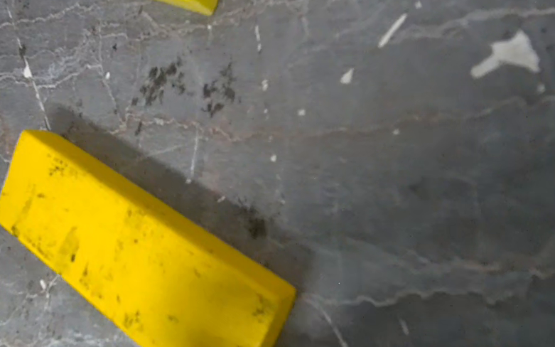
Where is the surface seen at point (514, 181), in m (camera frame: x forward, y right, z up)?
(0.105, 0.044, -0.001)

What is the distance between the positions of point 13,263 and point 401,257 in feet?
0.399

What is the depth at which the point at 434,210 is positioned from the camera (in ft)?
0.358

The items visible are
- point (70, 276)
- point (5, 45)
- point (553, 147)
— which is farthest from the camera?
point (5, 45)

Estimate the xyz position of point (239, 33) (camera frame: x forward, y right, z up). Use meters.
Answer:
(0.124, -0.011, 0.034)

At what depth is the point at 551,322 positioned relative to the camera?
103 millimetres

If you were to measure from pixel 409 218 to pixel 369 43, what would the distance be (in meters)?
0.037

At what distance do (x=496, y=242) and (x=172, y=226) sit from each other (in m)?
0.069

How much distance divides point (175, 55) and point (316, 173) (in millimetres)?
50

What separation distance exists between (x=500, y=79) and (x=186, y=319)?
0.270 ft

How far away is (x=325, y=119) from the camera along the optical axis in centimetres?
11.7

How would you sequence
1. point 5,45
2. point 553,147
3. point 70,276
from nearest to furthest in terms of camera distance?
point 553,147 → point 70,276 → point 5,45

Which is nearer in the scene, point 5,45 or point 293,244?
point 293,244

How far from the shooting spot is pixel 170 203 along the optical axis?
0.425 ft

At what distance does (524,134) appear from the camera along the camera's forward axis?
10.4cm

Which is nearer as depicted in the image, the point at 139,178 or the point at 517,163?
the point at 517,163

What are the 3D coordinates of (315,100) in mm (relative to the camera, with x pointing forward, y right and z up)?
(118, 8, 16)

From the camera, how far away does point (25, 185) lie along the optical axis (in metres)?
0.130

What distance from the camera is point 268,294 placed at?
10.8 centimetres

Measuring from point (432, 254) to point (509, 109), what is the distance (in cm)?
3.1

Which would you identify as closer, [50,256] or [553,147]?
[553,147]

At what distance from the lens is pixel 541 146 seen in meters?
0.104

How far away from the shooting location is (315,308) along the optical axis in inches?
4.61
